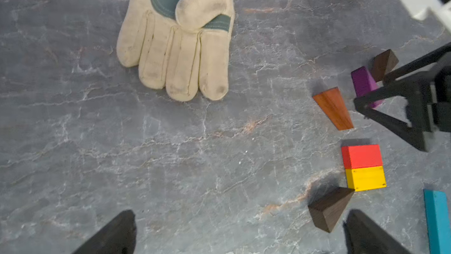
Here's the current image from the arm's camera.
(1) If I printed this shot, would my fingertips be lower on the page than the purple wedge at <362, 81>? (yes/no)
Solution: yes
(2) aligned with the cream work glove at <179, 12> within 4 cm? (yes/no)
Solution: no
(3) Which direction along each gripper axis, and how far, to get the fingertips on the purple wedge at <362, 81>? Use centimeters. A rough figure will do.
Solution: right: 20 cm, down: 4 cm, forward: 26 cm
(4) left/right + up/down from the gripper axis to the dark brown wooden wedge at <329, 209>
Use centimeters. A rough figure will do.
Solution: right: 11 cm, down: 14 cm
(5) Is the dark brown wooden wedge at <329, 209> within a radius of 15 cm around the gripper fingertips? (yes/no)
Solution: no
